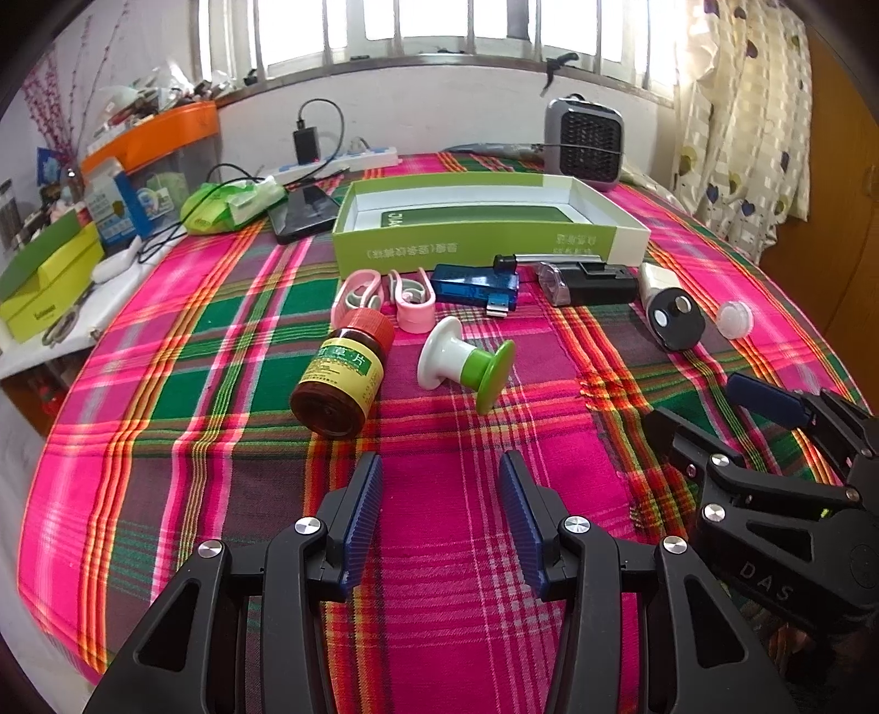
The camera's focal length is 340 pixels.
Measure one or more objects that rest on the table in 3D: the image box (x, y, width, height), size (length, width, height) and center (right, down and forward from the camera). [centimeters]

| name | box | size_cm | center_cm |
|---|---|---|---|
| brown medicine bottle | [290, 308, 104, 131] | [5.6, 2.9, 3.1] | [-3.5, 0.8, 14.0] |

